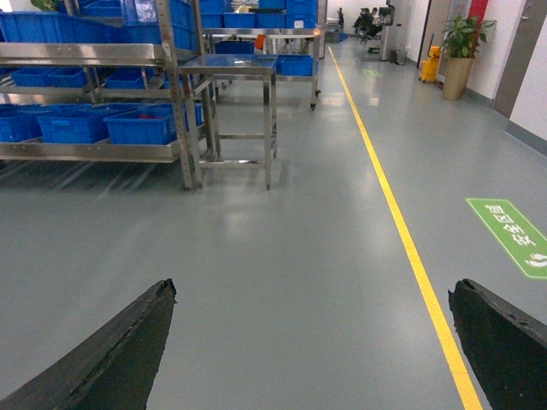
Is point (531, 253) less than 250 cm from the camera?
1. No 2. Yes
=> 2
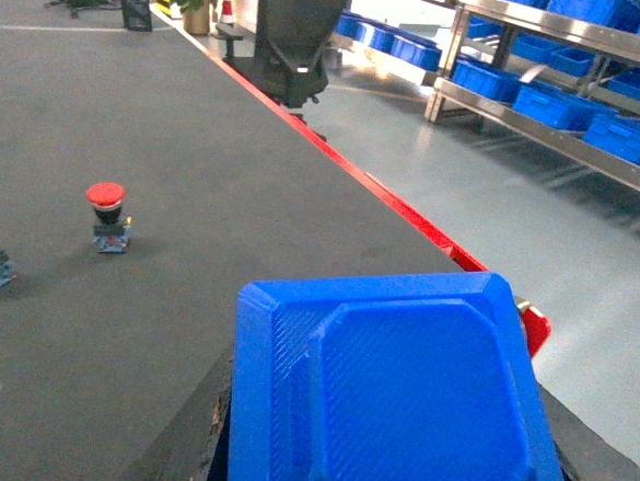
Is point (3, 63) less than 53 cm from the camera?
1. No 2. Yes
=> 1
